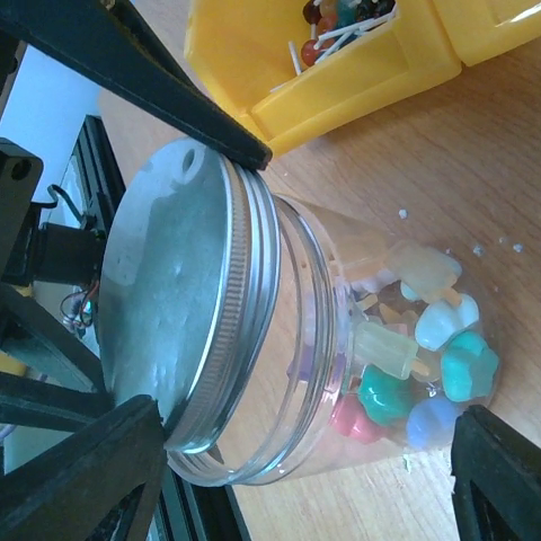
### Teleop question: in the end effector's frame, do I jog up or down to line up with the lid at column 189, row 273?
In the tool frame, the vertical direction toward the lid at column 189, row 273 is up.

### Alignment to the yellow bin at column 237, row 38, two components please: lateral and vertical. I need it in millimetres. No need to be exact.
41 mm left and 81 mm up to line up with the yellow bin.

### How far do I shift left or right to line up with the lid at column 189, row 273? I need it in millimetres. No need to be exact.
Should be 28 mm left.

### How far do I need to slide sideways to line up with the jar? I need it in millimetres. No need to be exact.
My estimate is 2 mm left.

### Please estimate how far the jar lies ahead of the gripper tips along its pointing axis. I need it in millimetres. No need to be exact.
Roughly 9 mm ahead of the tips.

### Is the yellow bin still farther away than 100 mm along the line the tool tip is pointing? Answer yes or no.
Yes

